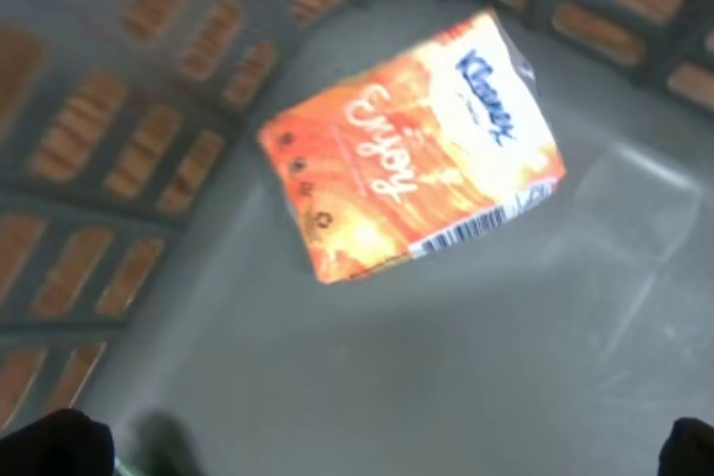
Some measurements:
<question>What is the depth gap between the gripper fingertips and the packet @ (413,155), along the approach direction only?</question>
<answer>8 centimetres</answer>
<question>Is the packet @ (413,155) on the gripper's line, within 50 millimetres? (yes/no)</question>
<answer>yes</answer>
